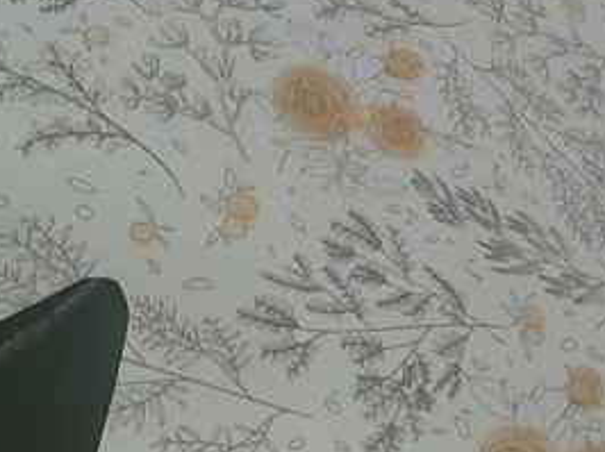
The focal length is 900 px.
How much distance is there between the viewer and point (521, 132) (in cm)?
43.7

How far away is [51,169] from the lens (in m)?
0.345

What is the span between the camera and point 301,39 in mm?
412

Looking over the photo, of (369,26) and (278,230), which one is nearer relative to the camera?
(278,230)

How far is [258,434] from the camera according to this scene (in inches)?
12.99

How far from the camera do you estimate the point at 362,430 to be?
0.345 meters

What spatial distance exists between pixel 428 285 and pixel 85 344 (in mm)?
261

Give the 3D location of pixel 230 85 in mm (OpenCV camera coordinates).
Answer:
(-30, -61, 388)

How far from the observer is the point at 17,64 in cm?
35.8

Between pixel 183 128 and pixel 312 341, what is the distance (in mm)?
103

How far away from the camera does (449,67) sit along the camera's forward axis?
43.8cm

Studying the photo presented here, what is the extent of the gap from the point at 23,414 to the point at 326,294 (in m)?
0.253

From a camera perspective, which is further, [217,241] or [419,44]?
[419,44]

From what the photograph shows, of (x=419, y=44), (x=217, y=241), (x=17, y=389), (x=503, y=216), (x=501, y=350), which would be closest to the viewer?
(x=17, y=389)

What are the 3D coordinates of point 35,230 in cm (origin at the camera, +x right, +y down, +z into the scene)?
(-9.6, 0.1, 33.3)

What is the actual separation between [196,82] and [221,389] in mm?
132

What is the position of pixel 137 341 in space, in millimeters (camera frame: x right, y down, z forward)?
(-59, 42, 330)

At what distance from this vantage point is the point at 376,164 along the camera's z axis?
0.398 metres

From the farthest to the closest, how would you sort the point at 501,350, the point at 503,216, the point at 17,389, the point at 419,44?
the point at 419,44, the point at 503,216, the point at 501,350, the point at 17,389

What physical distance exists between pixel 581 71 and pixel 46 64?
0.275 meters

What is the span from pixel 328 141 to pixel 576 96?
153 mm

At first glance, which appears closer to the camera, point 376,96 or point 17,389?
point 17,389

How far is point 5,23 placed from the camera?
36.3 cm
